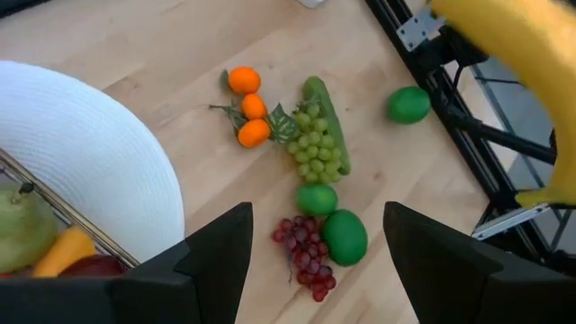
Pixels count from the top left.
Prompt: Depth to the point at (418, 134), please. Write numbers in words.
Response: Twenty-three inches

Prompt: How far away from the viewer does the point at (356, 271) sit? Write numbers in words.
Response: Nineteen inches

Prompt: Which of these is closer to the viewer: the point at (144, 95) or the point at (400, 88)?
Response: The point at (144, 95)

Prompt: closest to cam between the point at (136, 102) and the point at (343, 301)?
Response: The point at (136, 102)

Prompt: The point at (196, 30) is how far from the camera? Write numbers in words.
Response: Sixteen inches

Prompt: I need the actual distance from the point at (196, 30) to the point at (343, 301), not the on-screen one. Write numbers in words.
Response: Eighteen inches

